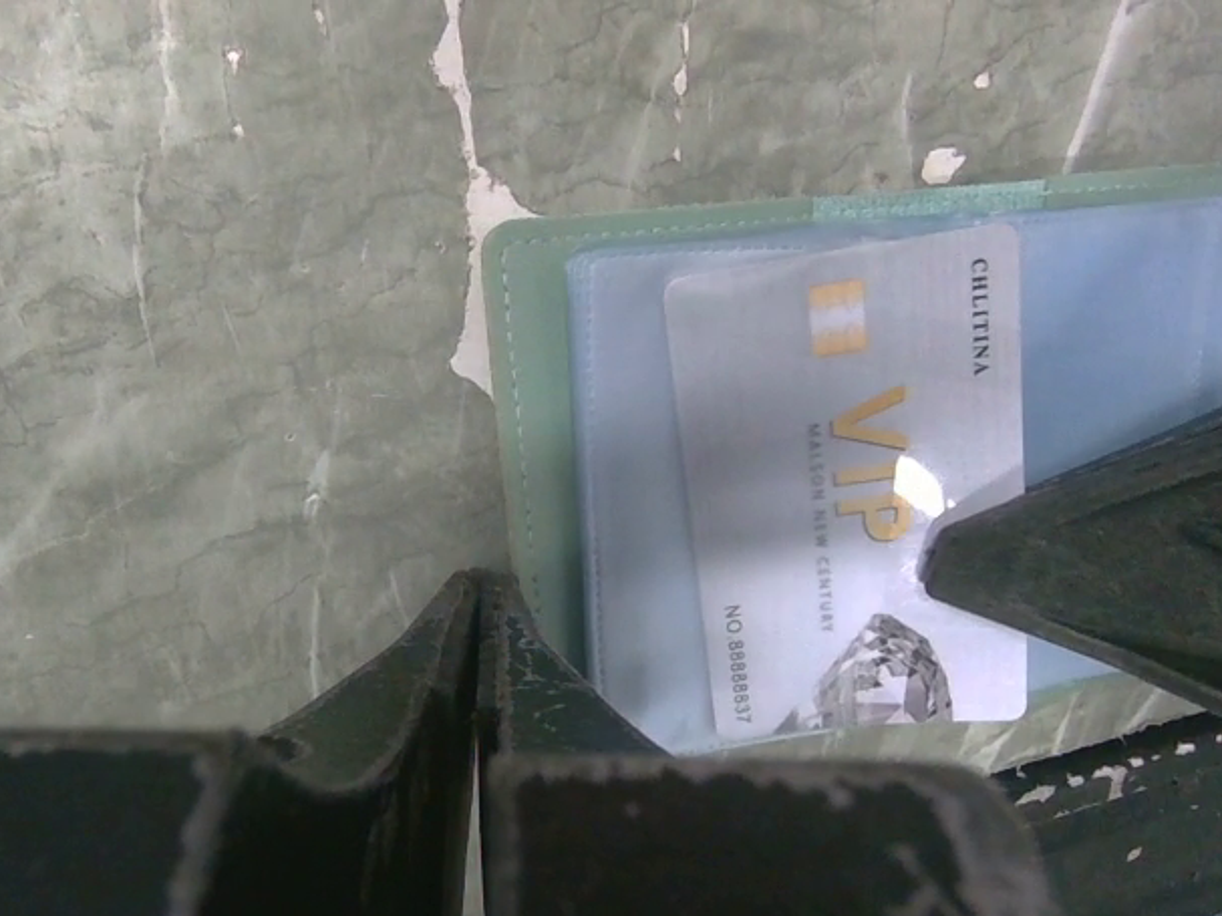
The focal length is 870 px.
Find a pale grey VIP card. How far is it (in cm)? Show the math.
Pixel: (848, 377)
Edge pixels: (839, 251), (875, 721)
Apparent size = √((875 − 839)² + (721 − 251)²) = 471 px
Actual size ≈ 8.5 cm
Distance = focal length × actual size / apparent size = 870 × 8.5 / 471 = 15.7 cm
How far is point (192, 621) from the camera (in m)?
0.14
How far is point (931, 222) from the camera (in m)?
0.15
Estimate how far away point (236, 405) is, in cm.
13.4
